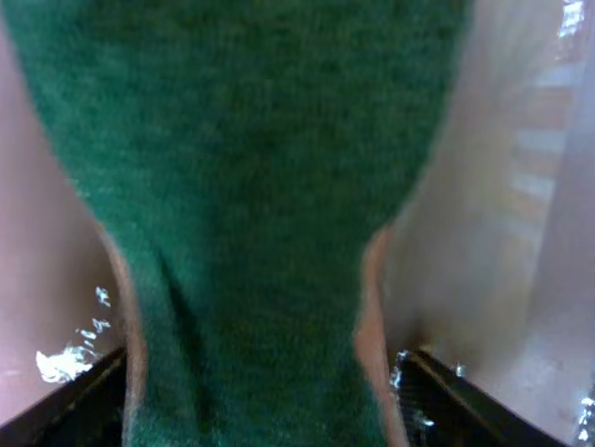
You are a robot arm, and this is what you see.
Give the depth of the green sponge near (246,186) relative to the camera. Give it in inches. That's 3.0 in.
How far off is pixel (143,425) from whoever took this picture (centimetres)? Close to 8.8 cm.
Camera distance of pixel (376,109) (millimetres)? The depth is 74 mm.
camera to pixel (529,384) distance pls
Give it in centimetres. Depth: 10.1 cm.
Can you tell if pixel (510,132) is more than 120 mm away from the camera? nope
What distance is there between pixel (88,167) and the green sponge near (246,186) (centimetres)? 3.0 cm
